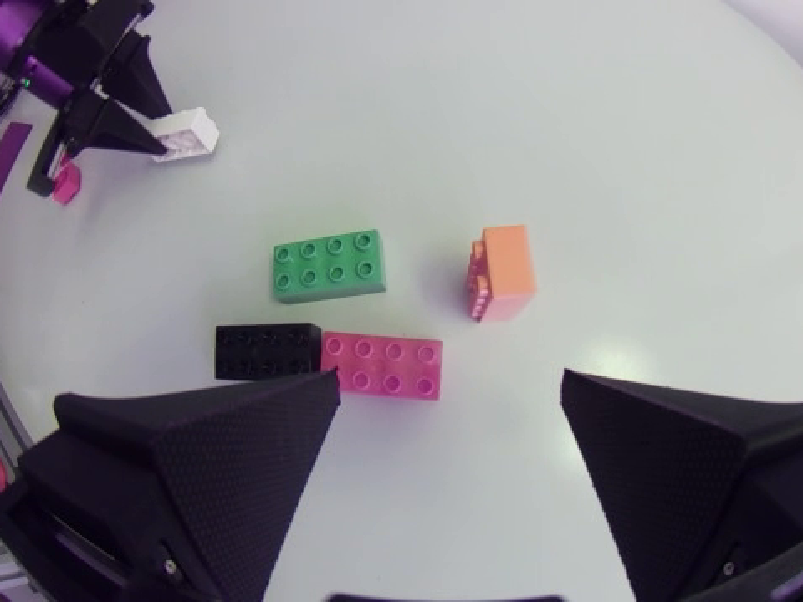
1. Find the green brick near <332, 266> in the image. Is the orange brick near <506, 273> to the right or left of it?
Right
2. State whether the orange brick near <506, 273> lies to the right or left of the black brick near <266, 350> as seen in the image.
Right
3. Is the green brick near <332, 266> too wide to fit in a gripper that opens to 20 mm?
Yes
